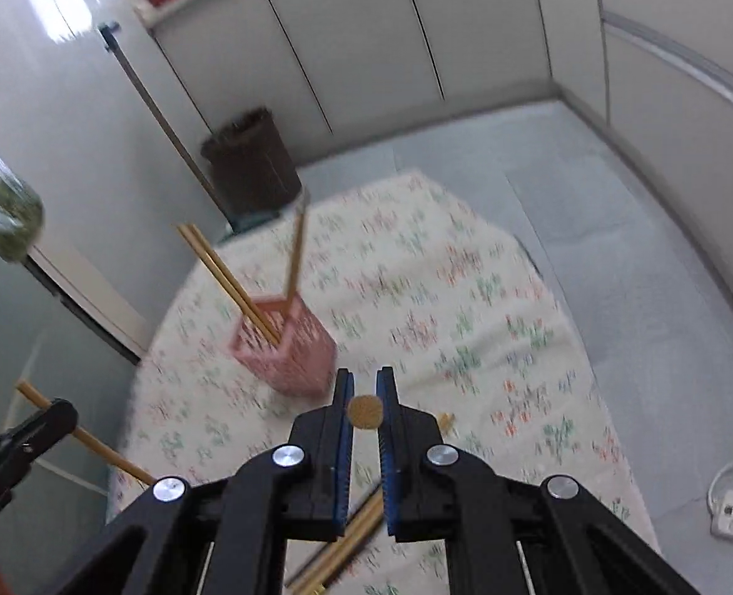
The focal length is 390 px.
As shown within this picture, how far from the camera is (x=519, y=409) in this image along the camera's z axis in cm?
34.2

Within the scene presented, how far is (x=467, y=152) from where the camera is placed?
3.603ft

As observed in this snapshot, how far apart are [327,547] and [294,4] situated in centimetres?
128.7

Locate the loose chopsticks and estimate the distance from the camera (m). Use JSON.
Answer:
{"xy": [338, 552], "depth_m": 0.309}

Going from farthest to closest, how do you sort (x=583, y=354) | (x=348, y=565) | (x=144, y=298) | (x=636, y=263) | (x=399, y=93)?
(x=399, y=93), (x=144, y=298), (x=636, y=263), (x=583, y=354), (x=348, y=565)

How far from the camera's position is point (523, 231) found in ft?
2.732

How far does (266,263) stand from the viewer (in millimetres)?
610

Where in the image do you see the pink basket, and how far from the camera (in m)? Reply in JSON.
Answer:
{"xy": [285, 352], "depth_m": 0.359}

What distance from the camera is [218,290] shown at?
0.613 m

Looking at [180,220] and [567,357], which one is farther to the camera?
[180,220]

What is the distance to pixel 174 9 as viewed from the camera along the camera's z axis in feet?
2.771

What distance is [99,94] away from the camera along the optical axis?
703 millimetres

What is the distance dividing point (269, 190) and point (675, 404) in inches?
47.34

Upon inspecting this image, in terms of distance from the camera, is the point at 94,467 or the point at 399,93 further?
the point at 399,93

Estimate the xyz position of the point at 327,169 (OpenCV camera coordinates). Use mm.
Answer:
(-139, -456, 1312)

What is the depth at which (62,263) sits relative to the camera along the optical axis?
48.3cm

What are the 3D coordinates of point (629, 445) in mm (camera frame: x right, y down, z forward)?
(421, 241, 479)

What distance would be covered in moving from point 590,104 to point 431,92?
1.761 ft

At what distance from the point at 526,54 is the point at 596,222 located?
693 mm
